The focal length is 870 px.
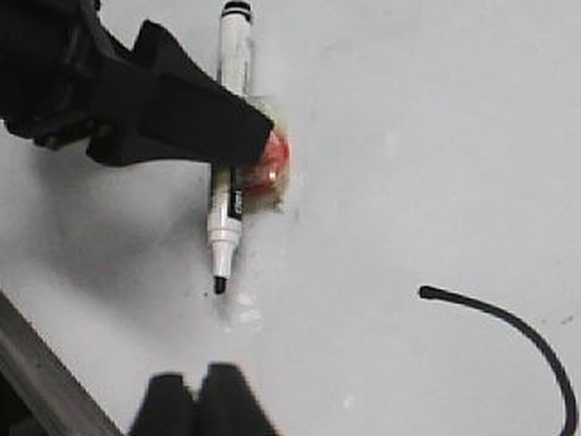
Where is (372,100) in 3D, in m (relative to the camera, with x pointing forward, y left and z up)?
(0.372, -0.034, 0.049)

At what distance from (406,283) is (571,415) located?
0.241 ft

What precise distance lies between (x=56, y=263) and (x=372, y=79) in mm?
181

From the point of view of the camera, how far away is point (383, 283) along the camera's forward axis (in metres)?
0.34

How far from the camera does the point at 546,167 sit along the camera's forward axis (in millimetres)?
325

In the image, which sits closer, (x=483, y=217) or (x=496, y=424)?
(x=496, y=424)

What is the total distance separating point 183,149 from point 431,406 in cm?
12.6

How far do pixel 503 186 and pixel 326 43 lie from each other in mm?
112

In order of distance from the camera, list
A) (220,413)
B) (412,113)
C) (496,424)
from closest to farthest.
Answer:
1. (220,413)
2. (496,424)
3. (412,113)

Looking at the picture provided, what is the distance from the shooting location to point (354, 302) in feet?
1.13

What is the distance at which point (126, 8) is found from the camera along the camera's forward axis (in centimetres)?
47.8

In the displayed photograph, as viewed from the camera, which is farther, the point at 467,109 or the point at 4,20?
the point at 467,109

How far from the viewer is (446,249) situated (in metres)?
0.33

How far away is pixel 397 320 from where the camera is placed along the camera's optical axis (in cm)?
33.2

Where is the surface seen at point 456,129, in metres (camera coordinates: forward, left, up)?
(0.348, -0.064, 0.035)

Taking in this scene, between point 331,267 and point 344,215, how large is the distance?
0.073 feet

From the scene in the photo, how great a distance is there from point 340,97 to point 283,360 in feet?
0.38

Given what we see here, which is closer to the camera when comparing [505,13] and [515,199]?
[515,199]

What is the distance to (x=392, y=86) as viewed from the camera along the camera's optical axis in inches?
14.59

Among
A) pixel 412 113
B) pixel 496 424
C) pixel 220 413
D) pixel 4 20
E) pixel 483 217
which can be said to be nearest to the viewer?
pixel 220 413

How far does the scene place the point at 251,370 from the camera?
35.5 centimetres

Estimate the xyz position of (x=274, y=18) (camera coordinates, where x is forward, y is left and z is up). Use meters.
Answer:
(0.417, 0.008, 0.095)

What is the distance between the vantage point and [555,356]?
0.30 meters
